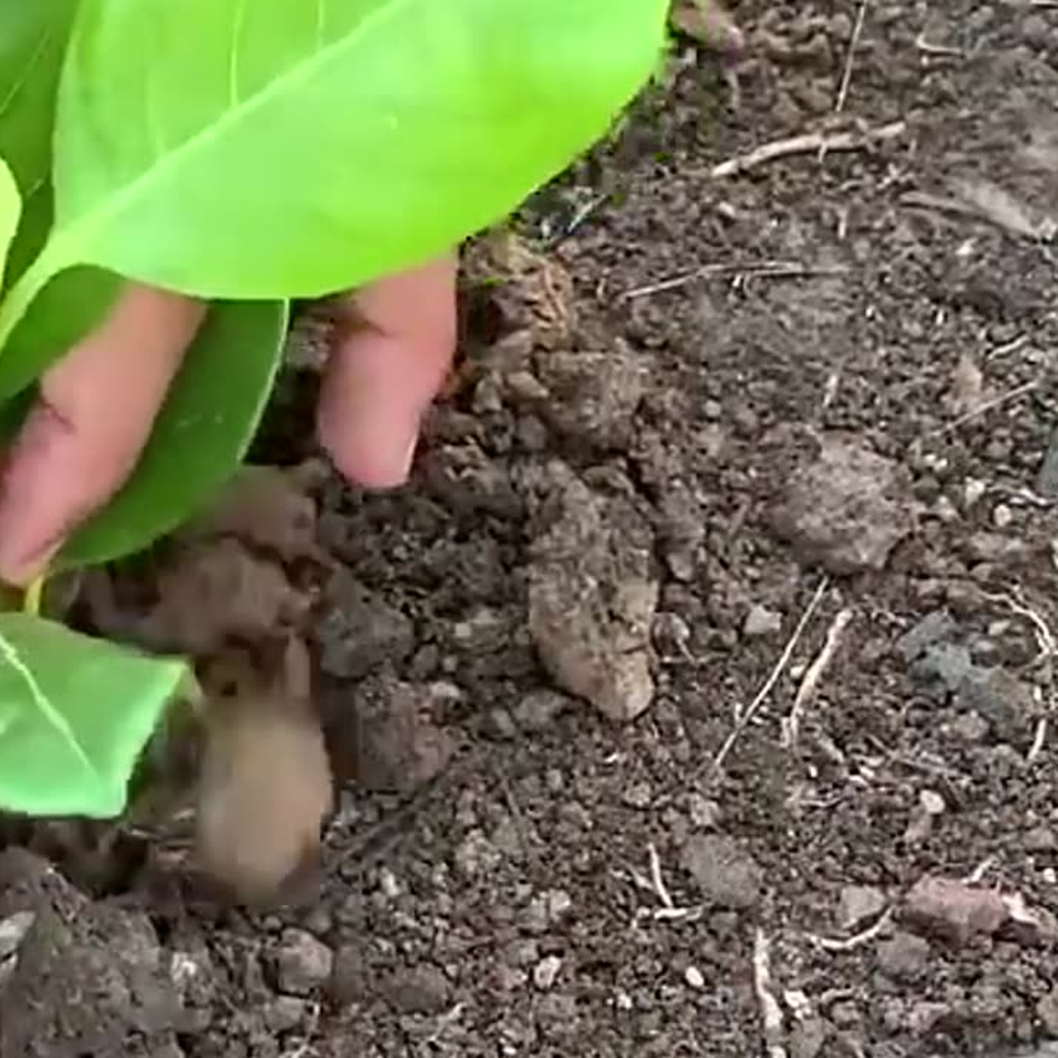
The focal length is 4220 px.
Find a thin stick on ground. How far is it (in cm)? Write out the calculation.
Position in the image: (735, 272)
Edges: (616, 299), (848, 268)
Apparent size = √((848 − 616)² + (299 − 268)²) = 234 px
True size ≈ 4.8 cm
Depth = focal length × true size / apparent size = 4220 × 4.8 / 234 = 86.6 cm
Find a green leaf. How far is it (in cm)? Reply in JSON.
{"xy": [18, 710], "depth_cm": 66.0}
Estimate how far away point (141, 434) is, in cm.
75.7
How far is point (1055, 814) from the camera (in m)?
0.80
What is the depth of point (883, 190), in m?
0.88
